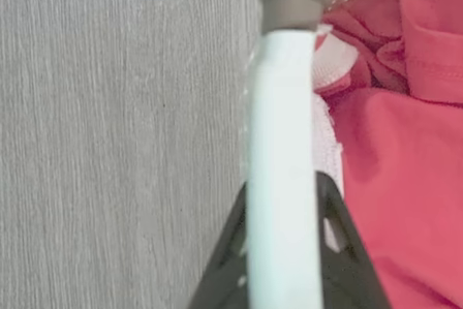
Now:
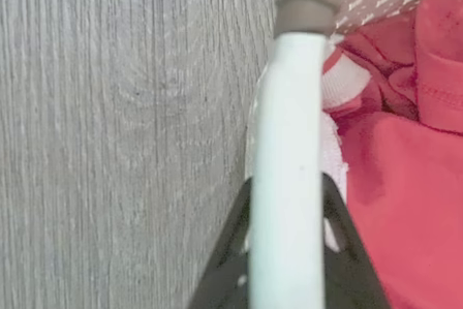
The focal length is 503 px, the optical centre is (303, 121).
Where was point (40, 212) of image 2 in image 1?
[92, 5]
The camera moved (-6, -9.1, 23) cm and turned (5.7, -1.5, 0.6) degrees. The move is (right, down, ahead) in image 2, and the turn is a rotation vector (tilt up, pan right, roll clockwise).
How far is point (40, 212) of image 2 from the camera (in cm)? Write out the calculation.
Same point in image 1: (92, 5)
Lens distortion: small
Corrected for the turn = (92, 5) rotated by (-5.7, 1.5, -0.6) degrees = (110, 60)
Shift in y = 60 - 212 = -152 px
Pixels from centre = 60 - 121 = -61 px
Depth = (focal length × move down - pixels from centre × move ahead) / shift = (503 × (-9.1) - (-61) × 23) / (-152) = (-4577.3 - (-1403)) / (-152) = -3174.3 / (-152) = 20.9 cm
